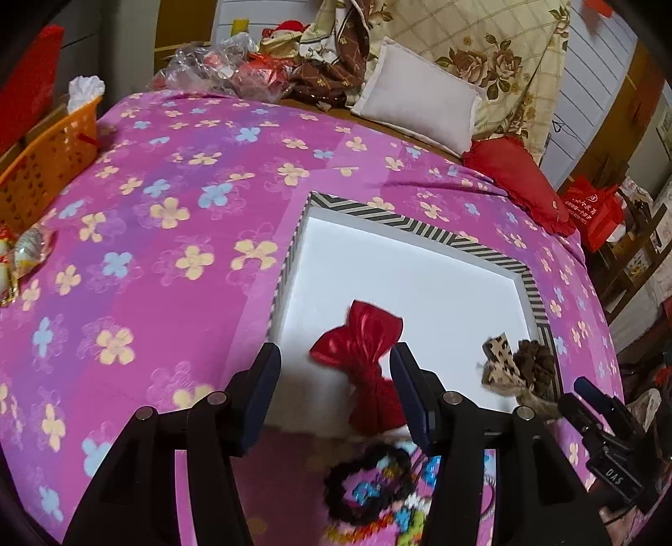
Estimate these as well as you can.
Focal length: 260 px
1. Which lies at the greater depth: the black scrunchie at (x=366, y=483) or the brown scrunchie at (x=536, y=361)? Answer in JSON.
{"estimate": "brown scrunchie"}
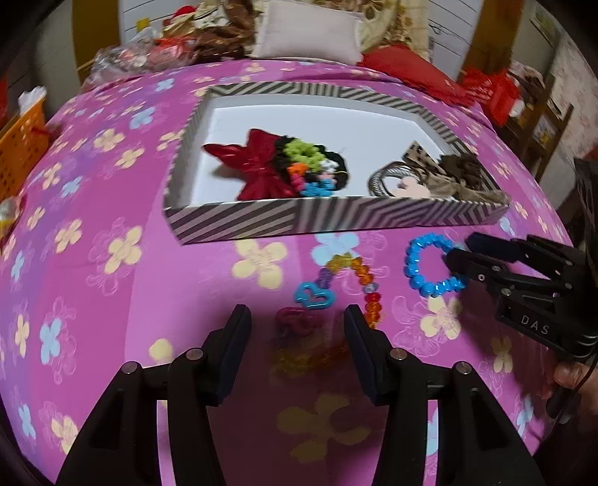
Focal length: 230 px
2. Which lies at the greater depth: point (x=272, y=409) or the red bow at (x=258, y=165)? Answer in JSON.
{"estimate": "red bow at (x=258, y=165)"}
